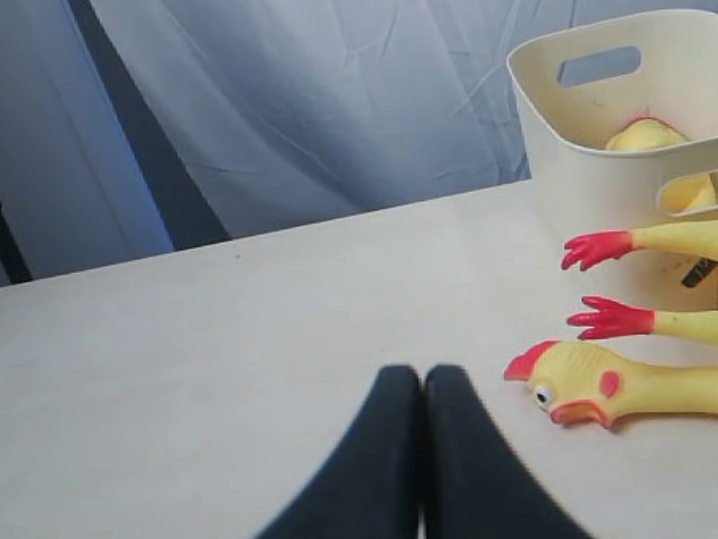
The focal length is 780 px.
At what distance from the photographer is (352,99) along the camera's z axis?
0.900 m

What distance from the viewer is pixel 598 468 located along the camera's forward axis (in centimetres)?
45.7

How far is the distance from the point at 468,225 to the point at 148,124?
0.547 metres

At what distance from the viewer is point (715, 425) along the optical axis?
1.510 feet

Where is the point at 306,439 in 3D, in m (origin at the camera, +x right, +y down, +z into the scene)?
(-0.034, 0.113, 0.534)

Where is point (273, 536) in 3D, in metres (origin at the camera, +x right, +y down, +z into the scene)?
(-0.008, 0.024, 0.075)

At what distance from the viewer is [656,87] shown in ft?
2.214

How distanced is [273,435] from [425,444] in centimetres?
46.5

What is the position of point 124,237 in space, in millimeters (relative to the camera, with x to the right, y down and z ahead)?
(-352, -51, 1210)

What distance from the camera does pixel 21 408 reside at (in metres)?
0.640

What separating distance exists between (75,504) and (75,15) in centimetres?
66.7

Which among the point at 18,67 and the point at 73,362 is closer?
the point at 73,362

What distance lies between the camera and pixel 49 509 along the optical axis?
0.540 m

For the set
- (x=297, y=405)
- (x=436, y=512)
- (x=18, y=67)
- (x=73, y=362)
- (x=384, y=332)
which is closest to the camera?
(x=436, y=512)

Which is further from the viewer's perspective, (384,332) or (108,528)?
(384,332)

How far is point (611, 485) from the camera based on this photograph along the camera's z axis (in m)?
0.446

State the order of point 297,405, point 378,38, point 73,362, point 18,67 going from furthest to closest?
point 18,67 > point 378,38 > point 73,362 > point 297,405

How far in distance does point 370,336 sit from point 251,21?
439 millimetres

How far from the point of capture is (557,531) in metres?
0.075

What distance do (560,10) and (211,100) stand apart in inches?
17.50

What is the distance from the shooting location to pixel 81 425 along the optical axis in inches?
23.78

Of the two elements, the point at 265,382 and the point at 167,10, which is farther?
the point at 167,10

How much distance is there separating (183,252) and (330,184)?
30.7 centimetres
